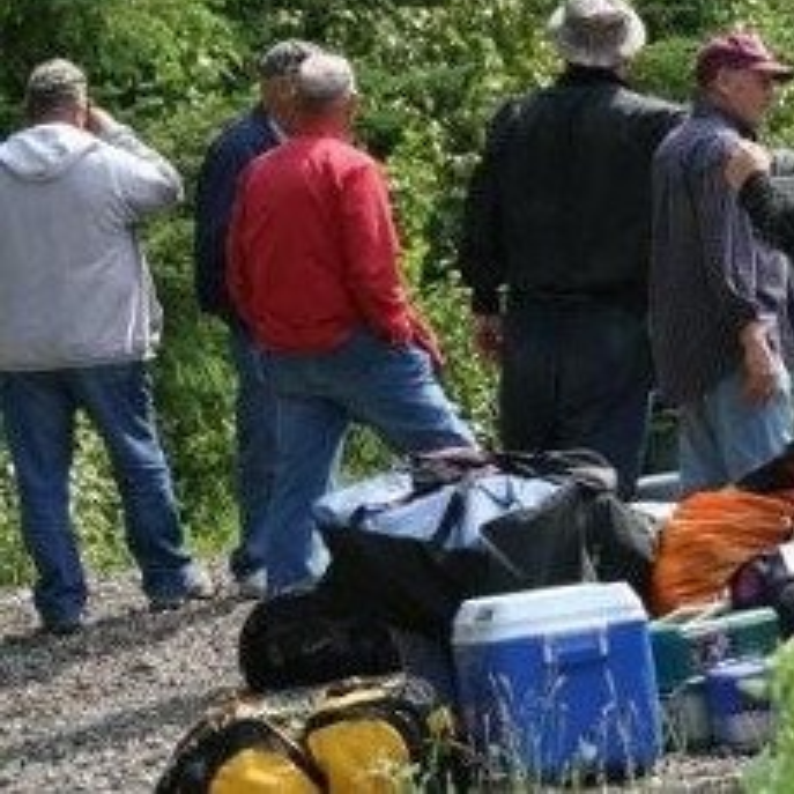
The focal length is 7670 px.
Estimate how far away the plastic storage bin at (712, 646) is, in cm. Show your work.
Endpoints: (653, 657), (780, 637)
Real span ~ 30.2 cm
Span in pixels = sqrt((780 - 653)**2 + (657 - 637)**2) = 129 px
Depth = focal length * real span / span in pixels = 7670 * 30.2 / 129 = 1795.6 cm
